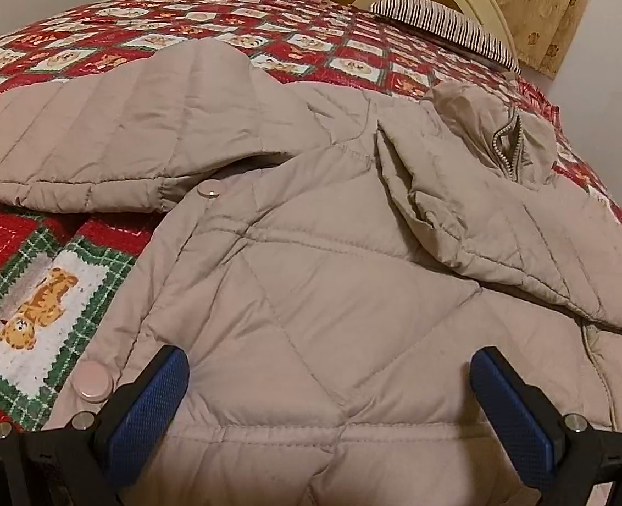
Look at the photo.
Find the striped pillow. Give the pixel, then the depth in centimetres.
(446, 23), 101.1 cm

What is the distance between the spot at (163, 478) and the spot at (559, 373), measured point to point in centimetres? Just the number.
18.5

Is the spot at (119, 442) or the spot at (68, 235) the nearer one?
spot at (119, 442)

The zipped collar vs the spot at (412, 377), which is nearer the lens?
spot at (412, 377)

